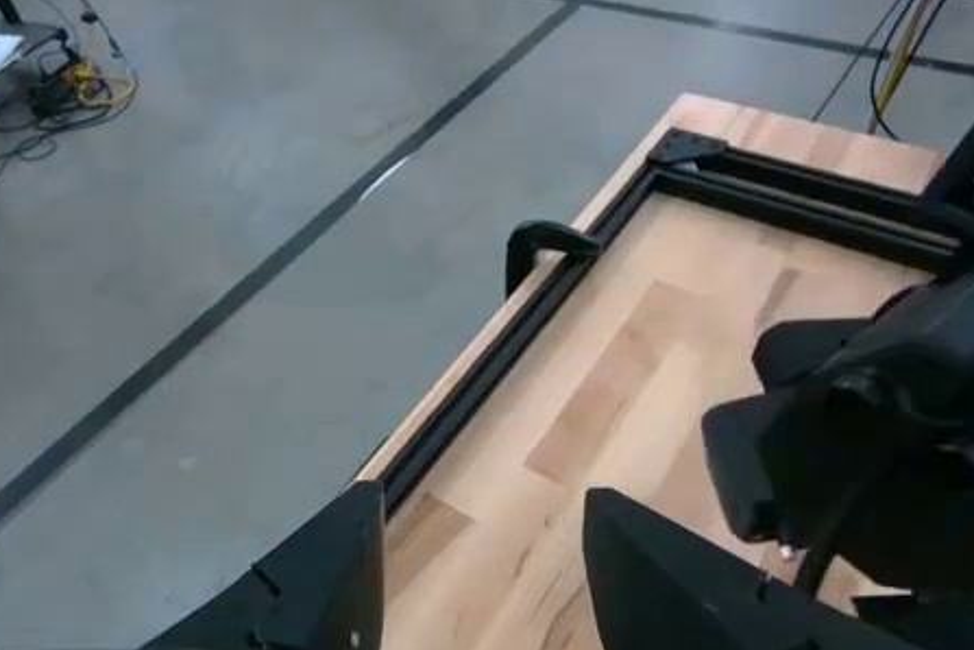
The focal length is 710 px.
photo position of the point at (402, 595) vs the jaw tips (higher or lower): lower
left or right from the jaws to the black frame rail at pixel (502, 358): right
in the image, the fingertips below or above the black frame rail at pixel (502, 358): below
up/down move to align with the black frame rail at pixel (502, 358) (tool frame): down: 10.9 centimeters
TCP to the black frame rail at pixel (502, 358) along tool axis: 43.3 centimeters
